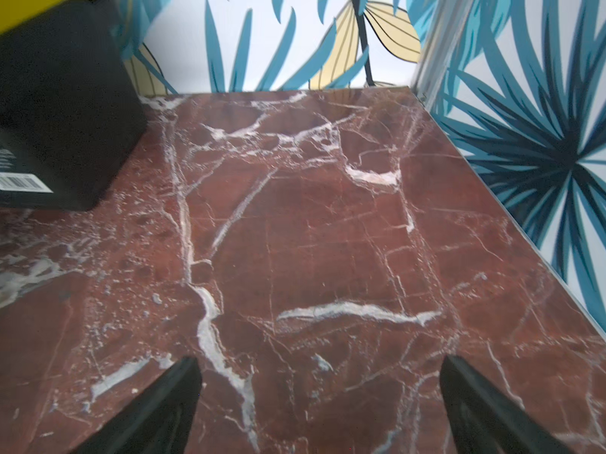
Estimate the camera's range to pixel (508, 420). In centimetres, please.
6.2 centimetres

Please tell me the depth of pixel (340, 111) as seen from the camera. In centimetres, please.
36.8 centimetres

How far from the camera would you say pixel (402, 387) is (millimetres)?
174 millimetres

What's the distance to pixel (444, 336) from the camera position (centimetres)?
19.2 centimetres

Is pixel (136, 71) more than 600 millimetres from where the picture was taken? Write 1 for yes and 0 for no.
0

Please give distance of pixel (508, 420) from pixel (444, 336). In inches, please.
5.8 inches

